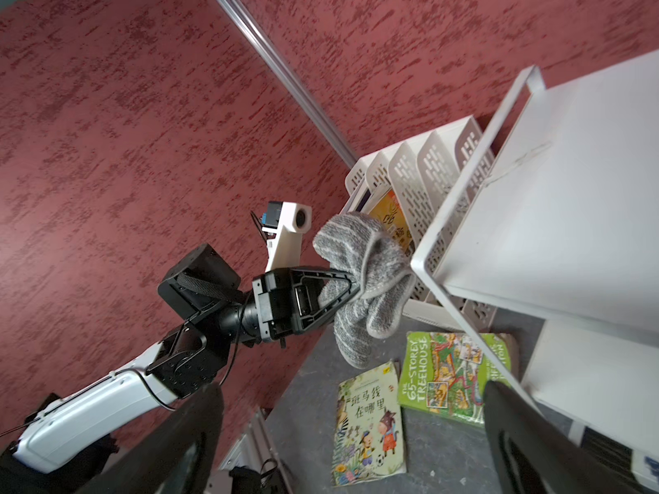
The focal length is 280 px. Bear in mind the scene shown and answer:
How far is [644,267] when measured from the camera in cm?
11.0

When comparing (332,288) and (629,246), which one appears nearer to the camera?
(629,246)

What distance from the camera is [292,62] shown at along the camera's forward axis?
74.2cm

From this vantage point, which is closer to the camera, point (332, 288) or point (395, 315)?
point (395, 315)

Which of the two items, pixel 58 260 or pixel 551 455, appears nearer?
pixel 551 455

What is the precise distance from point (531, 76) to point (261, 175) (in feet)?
2.197

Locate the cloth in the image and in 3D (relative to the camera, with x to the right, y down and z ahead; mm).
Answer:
(365,273), at (35, 23, 262)

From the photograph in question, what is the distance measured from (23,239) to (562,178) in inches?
34.17

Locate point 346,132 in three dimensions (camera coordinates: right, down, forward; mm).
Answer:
(55, -325, 837)

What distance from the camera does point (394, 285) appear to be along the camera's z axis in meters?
0.263

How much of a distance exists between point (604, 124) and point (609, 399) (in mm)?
202

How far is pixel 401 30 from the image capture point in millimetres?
479

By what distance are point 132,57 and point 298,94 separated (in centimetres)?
38.3

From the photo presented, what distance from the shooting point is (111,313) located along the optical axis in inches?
26.28

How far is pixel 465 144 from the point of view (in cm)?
44.2

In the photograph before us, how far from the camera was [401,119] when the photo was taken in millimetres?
644

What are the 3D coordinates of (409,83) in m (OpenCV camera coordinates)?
(0.165, -0.312, 0.551)

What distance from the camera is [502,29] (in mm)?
380
